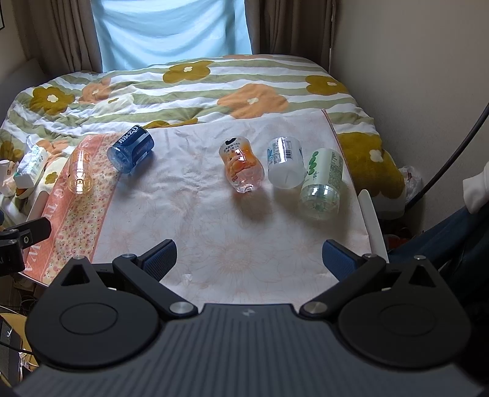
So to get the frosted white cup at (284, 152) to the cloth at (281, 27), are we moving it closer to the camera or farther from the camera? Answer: farther
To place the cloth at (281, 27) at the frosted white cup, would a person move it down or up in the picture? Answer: down
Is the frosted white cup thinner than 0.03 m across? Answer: no
